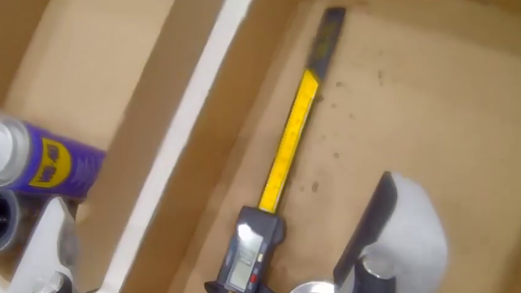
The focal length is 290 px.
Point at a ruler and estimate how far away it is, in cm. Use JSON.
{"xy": [330, 25], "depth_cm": 21.6}
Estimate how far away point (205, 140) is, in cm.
19.1
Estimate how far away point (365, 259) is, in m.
0.080
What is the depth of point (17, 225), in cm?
19.6
